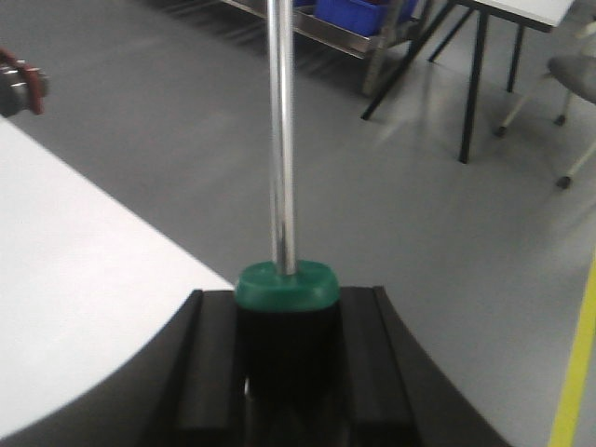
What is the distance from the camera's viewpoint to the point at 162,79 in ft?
7.978

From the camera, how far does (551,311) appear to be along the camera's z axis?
1653mm

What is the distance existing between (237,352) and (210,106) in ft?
7.614

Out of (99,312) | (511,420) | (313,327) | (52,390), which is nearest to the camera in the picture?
(313,327)

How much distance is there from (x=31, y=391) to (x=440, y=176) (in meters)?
1.982

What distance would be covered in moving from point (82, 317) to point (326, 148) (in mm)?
1747

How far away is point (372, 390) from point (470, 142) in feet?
8.442

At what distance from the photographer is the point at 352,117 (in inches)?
96.06

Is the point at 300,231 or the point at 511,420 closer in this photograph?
the point at 511,420

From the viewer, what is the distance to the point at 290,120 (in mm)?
108

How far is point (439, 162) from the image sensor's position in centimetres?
225.2

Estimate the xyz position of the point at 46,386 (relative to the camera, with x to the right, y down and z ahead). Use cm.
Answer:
(-25.1, 18.9, 47.7)

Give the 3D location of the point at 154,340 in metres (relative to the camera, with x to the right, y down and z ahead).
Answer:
(-0.026, 0.027, 0.090)

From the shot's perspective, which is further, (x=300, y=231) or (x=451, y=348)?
(x=300, y=231)

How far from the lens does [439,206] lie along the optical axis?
6.553 feet

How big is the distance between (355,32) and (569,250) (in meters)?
1.399

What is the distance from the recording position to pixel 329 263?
165.4 cm

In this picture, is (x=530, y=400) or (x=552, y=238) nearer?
(x=530, y=400)

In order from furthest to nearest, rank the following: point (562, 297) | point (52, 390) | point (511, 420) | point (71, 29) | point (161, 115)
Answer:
point (71, 29), point (161, 115), point (562, 297), point (511, 420), point (52, 390)

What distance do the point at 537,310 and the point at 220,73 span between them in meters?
1.930

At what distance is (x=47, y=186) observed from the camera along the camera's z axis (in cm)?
69.9

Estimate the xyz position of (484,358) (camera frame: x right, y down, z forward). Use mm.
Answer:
(613, 492, 1461)

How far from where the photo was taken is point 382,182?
2068 millimetres
